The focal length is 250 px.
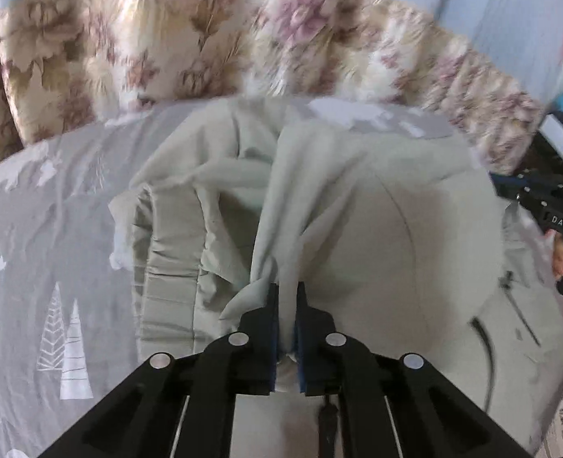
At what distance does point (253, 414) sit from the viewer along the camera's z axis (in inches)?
4.96

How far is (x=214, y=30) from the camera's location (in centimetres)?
31.1

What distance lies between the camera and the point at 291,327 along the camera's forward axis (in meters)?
0.09

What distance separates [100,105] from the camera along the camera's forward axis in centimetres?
32.0

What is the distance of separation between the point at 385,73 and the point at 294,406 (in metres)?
0.61

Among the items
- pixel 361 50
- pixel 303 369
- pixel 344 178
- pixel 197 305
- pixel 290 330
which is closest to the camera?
pixel 303 369

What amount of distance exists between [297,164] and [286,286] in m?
0.08

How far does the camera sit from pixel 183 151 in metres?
0.17

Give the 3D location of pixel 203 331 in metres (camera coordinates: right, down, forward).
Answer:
(-0.039, 0.051, 0.115)

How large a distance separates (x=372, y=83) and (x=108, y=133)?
21.14 inches

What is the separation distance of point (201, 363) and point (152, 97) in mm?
377

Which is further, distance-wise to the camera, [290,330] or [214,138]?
[214,138]

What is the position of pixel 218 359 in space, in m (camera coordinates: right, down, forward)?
(-0.019, 0.038, 0.065)

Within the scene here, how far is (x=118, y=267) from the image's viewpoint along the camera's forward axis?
17.0cm

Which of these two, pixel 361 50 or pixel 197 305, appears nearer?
pixel 197 305

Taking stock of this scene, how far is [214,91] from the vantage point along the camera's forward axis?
42.3cm

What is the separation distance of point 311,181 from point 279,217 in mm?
33

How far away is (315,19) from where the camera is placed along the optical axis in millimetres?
310

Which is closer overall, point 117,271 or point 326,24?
point 117,271

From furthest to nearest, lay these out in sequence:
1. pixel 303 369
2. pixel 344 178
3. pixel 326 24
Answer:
1. pixel 326 24
2. pixel 344 178
3. pixel 303 369

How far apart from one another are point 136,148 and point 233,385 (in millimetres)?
284

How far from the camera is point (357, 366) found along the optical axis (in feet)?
0.20

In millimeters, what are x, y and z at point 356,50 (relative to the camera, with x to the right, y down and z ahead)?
(164, -394, 436)
